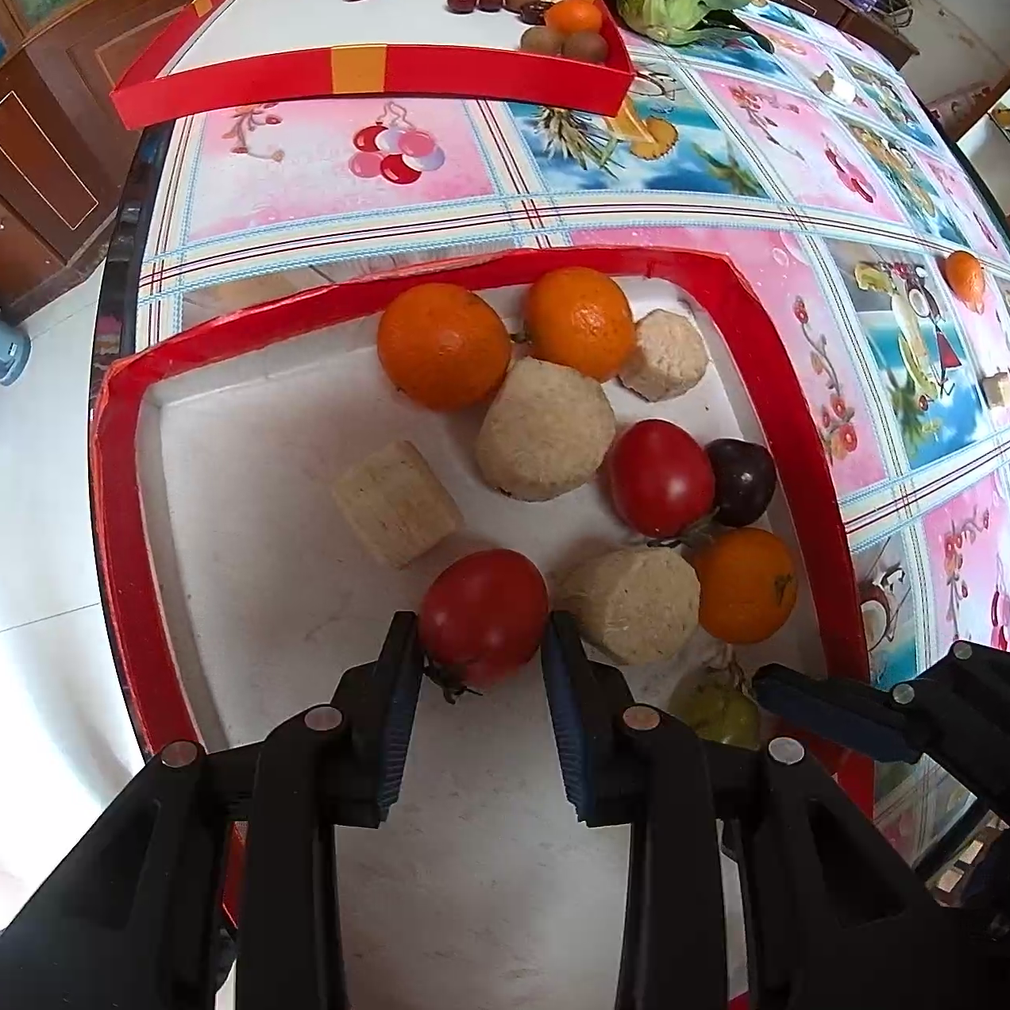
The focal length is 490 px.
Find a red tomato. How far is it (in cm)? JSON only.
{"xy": [661, 474], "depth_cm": 12.1}
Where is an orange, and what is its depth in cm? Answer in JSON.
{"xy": [445, 348], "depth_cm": 11.3}
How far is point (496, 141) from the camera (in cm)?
17.4
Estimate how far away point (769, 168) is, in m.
0.189
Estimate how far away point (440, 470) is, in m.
0.139
